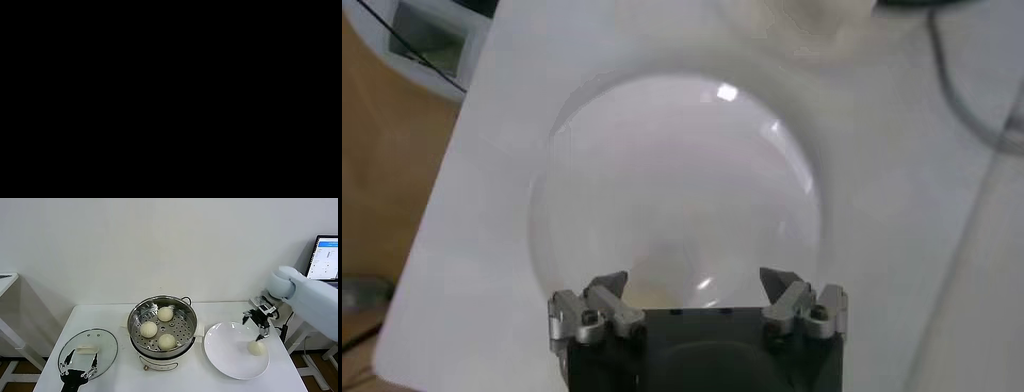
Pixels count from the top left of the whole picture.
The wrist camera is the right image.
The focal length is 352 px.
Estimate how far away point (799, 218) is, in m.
0.396
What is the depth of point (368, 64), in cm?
102.0
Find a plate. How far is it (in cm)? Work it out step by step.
Location: (674, 192)
Endpoints: (534, 191), (817, 191)
Apparent size = 817 − 534 = 283 px
Physical size ≈ 30.3 cm
Distance from the camera = focal length × physical size / apparent size = 352 × 30.3 / 283 = 37.7 cm
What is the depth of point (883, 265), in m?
0.425
